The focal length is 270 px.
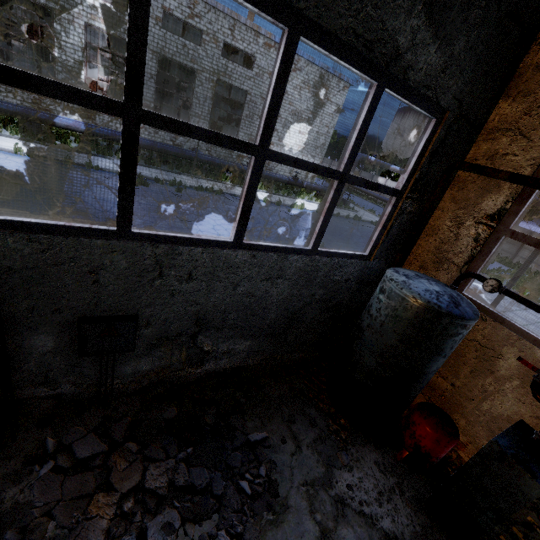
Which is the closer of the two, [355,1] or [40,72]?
[355,1]

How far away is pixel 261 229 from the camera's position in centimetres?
1354

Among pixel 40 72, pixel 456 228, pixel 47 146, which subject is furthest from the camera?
pixel 40 72

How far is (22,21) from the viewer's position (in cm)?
4000

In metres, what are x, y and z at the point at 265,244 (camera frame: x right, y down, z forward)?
(-0.06, -0.36, 3.78)

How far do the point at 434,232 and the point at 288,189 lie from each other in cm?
2183

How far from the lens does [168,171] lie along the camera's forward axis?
18312 millimetres

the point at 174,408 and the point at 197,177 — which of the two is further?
the point at 197,177

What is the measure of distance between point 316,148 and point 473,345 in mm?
29095

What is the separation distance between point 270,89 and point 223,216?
431 inches

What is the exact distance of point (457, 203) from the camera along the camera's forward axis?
4.69 meters

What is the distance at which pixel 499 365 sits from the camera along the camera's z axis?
4.12 m

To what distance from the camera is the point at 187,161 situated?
2217 centimetres

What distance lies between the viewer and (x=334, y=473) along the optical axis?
403 centimetres

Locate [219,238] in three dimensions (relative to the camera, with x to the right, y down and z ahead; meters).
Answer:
(-0.65, -0.41, 3.47)

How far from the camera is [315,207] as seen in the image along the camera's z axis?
23.2 metres

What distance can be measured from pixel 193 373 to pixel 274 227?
10908 millimetres

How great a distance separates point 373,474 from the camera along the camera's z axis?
165 inches

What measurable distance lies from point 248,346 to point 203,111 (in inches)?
955

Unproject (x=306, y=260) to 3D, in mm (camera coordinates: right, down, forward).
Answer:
(574, -152, 4223)

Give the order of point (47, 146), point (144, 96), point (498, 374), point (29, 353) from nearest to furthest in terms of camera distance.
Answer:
1. point (29, 353)
2. point (498, 374)
3. point (47, 146)
4. point (144, 96)

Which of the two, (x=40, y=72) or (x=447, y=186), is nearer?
(x=447, y=186)

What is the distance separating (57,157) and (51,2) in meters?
11.4
